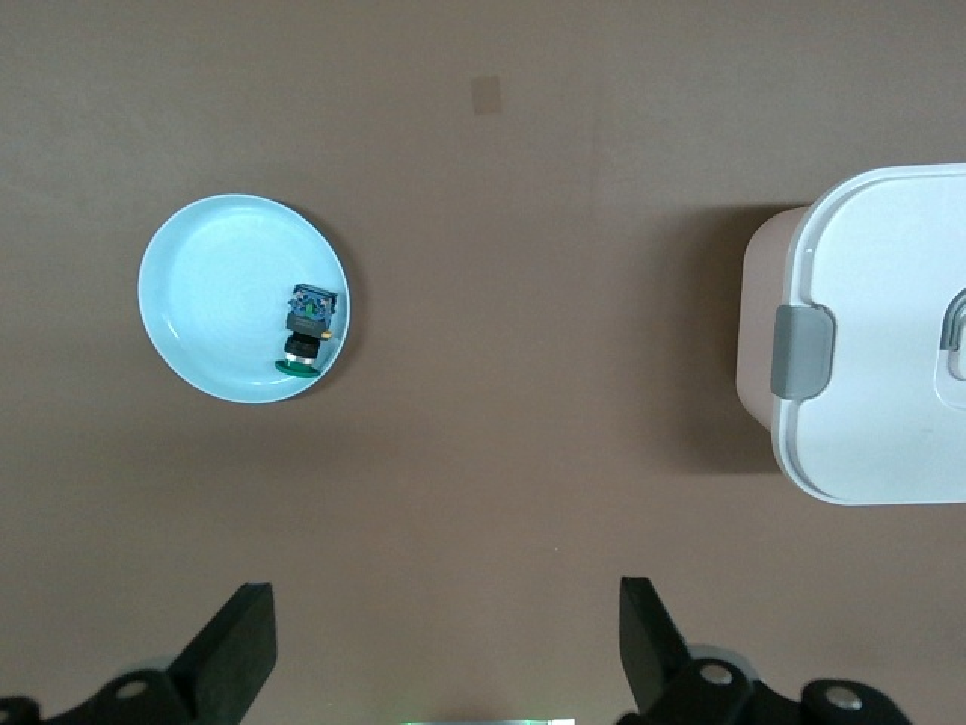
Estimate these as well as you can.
Estimate the straight-line distance from the gripper tips to the light blue plate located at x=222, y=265. I need it in cm. Digits only.
44.9
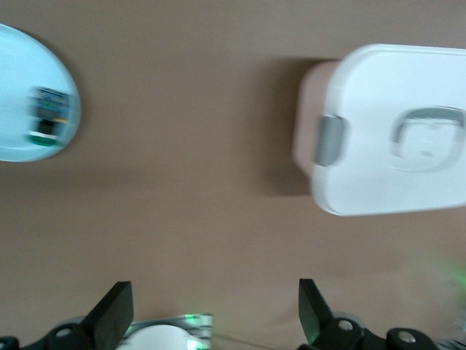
Estimate the straight-line distance from the gripper tips to the light blue plate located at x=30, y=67. I need it in cm. Digits only.
41.4
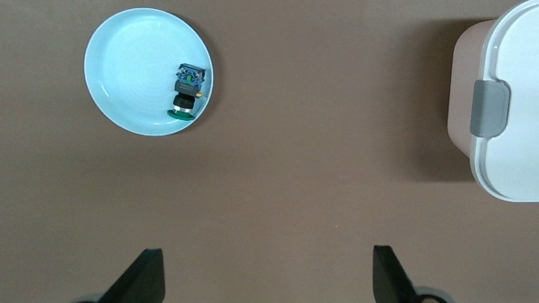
Estimate the straight-line distance from the gripper tips to the light blue plate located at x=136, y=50. I need it in cm. Digits only.
44.4
